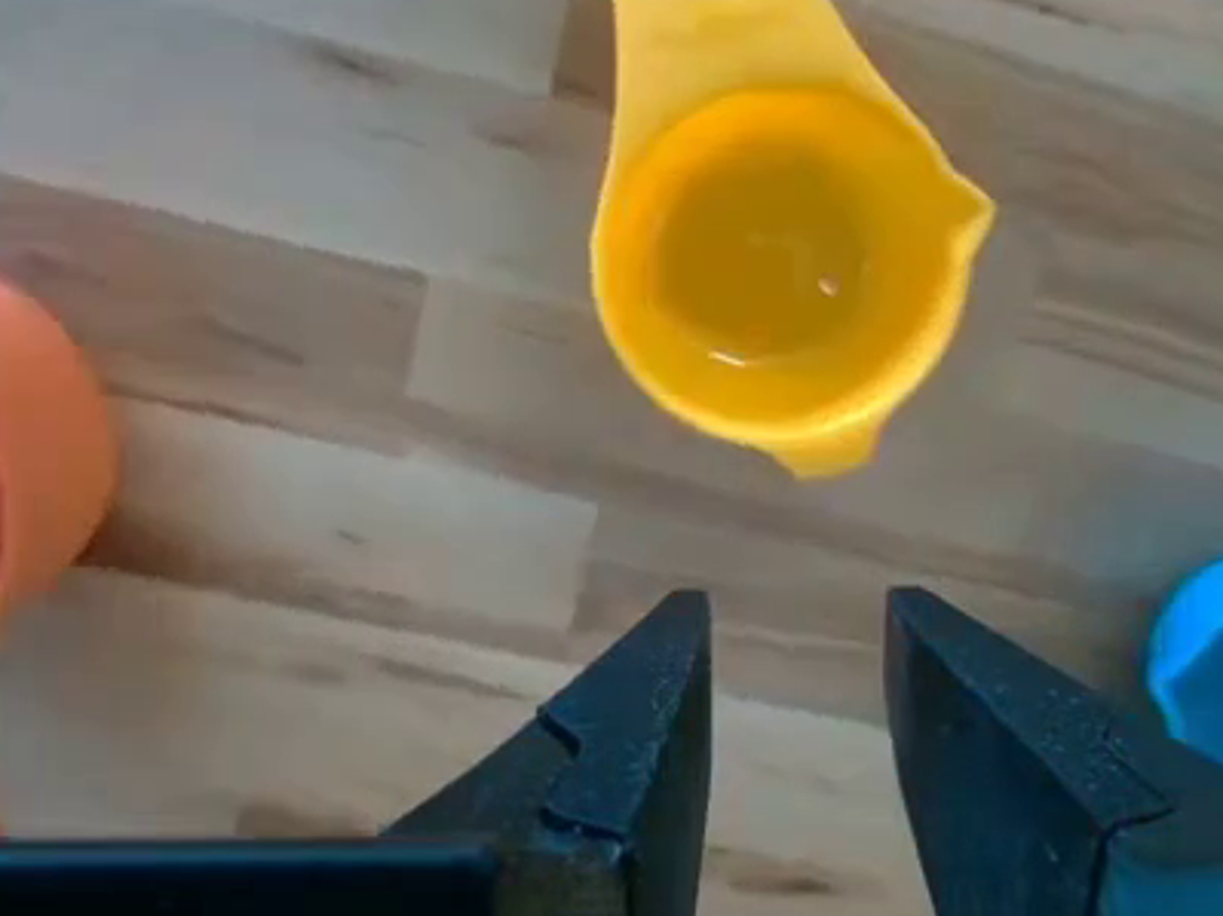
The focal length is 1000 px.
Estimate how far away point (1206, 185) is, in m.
0.23
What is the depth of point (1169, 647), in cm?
23.6
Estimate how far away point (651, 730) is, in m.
0.07
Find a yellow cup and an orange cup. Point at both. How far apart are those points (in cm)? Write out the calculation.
Yellow cup: pixel (783, 268), depth ≈ 22.6 cm
Orange cup: pixel (7, 442), depth ≈ 17.9 cm
Difference in the image plane ≈ 15.0 cm
Depth difference = 22.6 - 17.9 = 4.7 cm
Total distance = sqrt(difference in the image plane^2 + depth difference^2) = sqrt(15.0^2 + 4.7^2) = 15.7 cm
